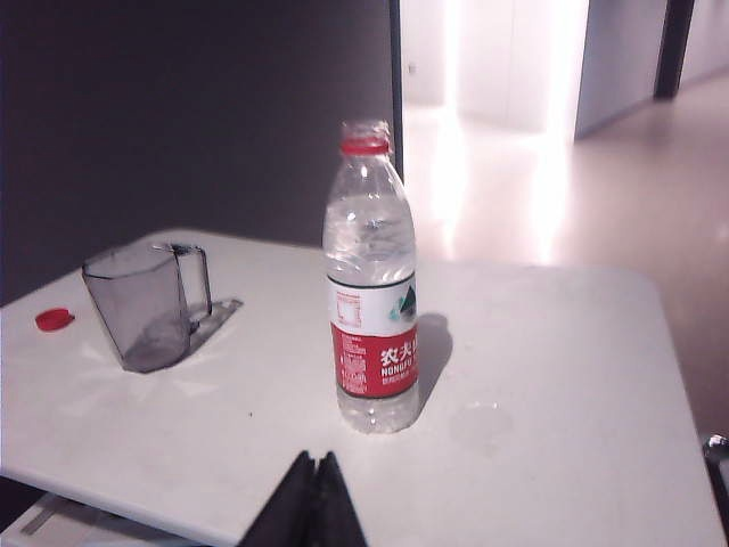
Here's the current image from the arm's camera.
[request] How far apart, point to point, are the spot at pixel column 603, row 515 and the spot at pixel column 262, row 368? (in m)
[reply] 0.301 meters
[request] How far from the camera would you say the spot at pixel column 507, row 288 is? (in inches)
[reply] 24.2 inches
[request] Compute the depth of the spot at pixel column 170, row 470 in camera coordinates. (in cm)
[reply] 37.6 centimeters
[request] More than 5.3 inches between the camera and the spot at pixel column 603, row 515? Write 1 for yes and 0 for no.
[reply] 1
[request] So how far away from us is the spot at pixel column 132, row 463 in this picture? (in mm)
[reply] 383 millimeters
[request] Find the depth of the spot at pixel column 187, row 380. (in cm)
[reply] 47.5 centimeters
